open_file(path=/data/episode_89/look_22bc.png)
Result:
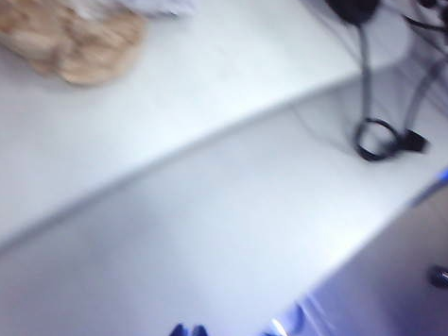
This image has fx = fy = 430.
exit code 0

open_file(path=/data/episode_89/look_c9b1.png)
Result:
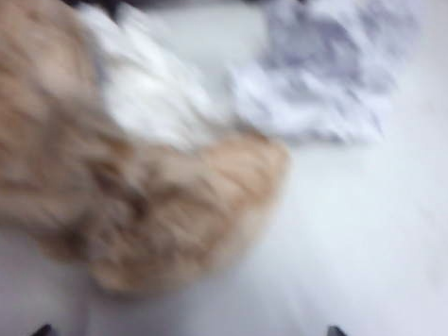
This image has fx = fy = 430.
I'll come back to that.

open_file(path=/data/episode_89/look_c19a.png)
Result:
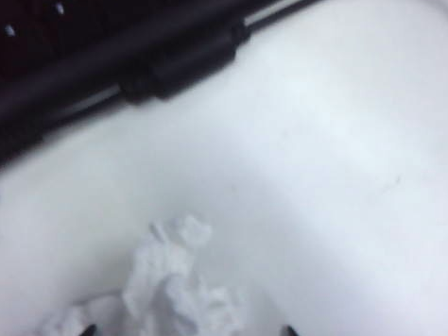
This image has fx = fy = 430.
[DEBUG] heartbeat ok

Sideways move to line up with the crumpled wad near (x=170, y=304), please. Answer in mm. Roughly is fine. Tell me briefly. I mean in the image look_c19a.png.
Close to 6 mm to the left.
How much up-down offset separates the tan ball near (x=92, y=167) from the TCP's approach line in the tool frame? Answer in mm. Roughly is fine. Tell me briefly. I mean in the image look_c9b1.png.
Estimate: 29 mm up.
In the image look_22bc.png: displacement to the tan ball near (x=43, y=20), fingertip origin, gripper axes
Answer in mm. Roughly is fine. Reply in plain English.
To get to the tan ball near (x=43, y=20): 98 mm to the left, 30 mm up and 184 mm forward.
